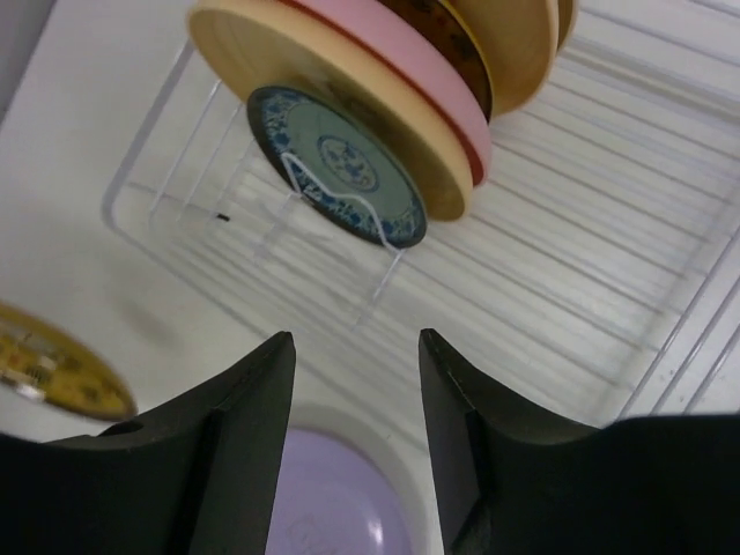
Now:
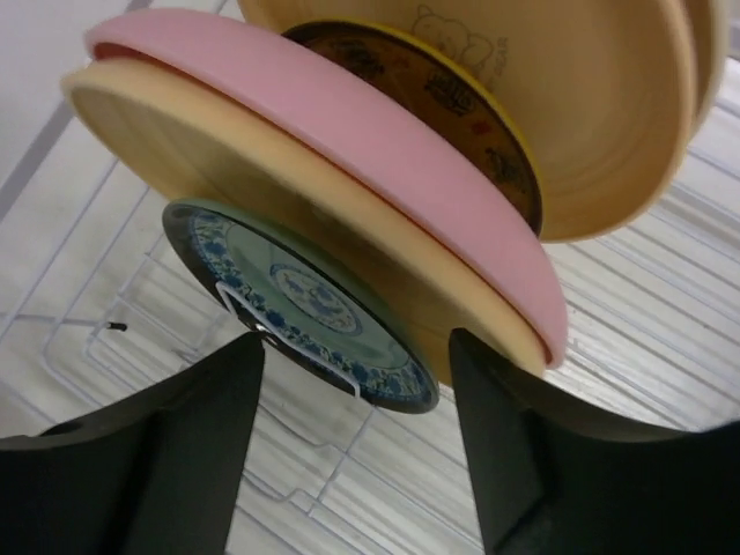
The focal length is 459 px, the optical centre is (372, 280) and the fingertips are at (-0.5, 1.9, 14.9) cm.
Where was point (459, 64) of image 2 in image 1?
out of view
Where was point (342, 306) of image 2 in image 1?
[365, 163]
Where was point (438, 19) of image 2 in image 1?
out of view
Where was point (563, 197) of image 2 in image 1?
[502, 74]
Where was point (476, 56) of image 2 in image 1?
out of view
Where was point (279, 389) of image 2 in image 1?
[334, 254]
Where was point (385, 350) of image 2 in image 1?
[396, 197]
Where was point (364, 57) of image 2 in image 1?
out of view
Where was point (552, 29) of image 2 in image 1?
out of view
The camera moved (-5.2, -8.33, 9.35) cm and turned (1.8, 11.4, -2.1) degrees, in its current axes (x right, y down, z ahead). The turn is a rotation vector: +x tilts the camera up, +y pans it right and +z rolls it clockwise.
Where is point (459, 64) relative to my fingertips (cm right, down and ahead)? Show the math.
Same point in image 1: out of view, so can't triangulate
Estimated depth ≈ 18.1 cm
Right of the camera = (x - centre x) · depth / focal length = (459 - 372) · 18.1 / 459 = 3.4 cm
Down from the camera = (y - centre y) · depth / focal length = (64 - 280) · 18.1 / 459 = -8.5 cm
From the fingertips = (right, down, depth) - fingertips = (3.4, -8.5, 18.1) - (-0.5, 1.9, 14.9) = (3.9, -10.4, 3.2) cm
Between the fingers? no
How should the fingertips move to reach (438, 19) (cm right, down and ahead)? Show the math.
Same point in image 1: out of view, so can't triangulate
Estimated depth ≈ 17.1 cm
Right of the camera ≈ 2.5 cm
Down from the camera ≈ -9.9 cm
From the fingertips = (right, down, depth) - fingertips = (2.5, -9.9, 17.1) - (-0.5, 1.9, 14.9) = (3.0, -11.8, 2.2) cm
Between the fingers? no
